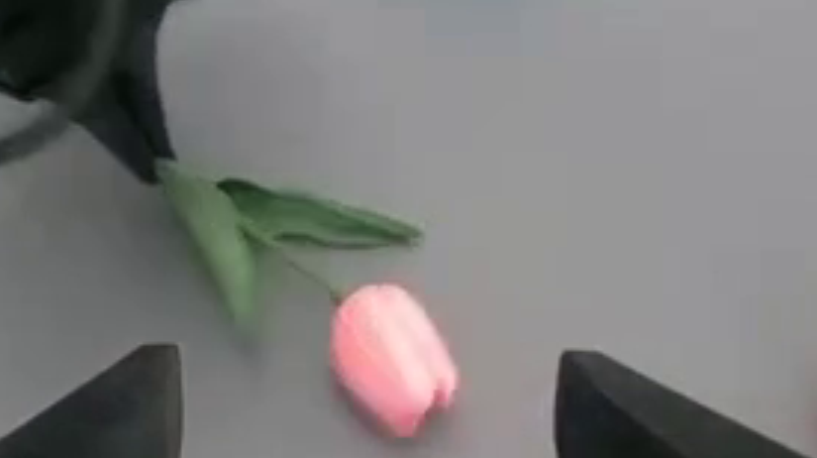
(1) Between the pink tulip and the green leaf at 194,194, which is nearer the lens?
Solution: the pink tulip
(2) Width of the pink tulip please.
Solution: 4.5 cm
